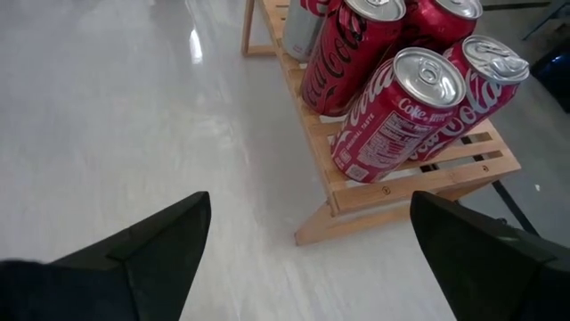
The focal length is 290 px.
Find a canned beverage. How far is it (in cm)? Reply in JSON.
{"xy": [493, 69], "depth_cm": 21.5}
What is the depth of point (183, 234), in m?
0.083
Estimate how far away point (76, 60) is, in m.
0.500
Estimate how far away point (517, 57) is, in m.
0.225
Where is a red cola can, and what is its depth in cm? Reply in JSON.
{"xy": [404, 107], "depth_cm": 19.6}
